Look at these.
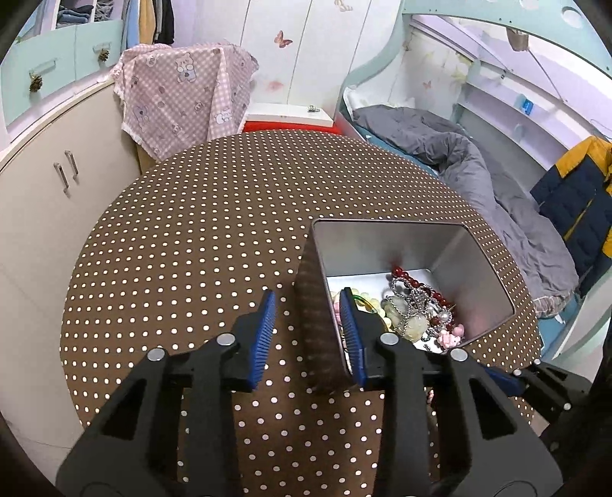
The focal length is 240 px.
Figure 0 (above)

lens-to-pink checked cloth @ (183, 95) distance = 29 inches
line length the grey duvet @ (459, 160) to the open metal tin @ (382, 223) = 43 inches
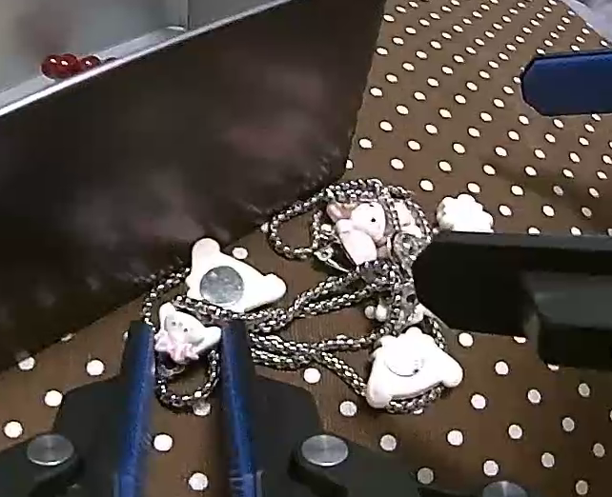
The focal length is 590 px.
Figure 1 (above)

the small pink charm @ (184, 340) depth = 5 inches
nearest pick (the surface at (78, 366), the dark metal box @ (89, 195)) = the dark metal box @ (89, 195)
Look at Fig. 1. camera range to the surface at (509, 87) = 9 inches
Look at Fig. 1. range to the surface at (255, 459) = 3 inches
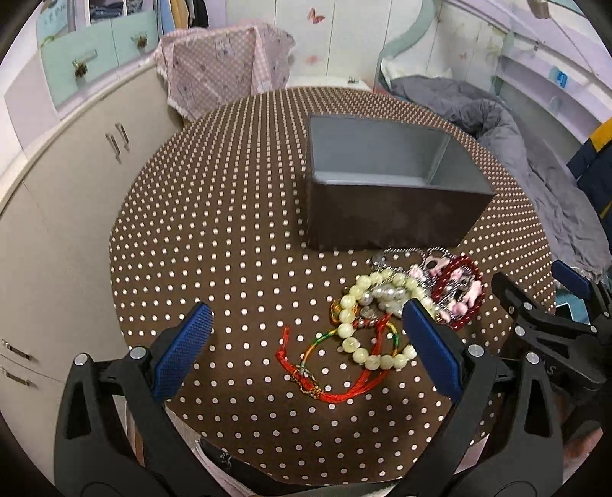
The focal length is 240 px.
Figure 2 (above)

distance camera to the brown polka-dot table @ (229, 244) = 7 inches
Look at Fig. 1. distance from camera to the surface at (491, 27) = 10 inches
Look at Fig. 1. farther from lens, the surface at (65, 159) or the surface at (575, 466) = the surface at (575, 466)
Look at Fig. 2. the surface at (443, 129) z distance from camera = 13 inches
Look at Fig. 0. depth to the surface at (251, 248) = 8 inches
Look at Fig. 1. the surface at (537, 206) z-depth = 7 inches
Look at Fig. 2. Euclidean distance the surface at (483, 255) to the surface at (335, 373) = 7 inches
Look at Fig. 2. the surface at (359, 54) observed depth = 51 inches
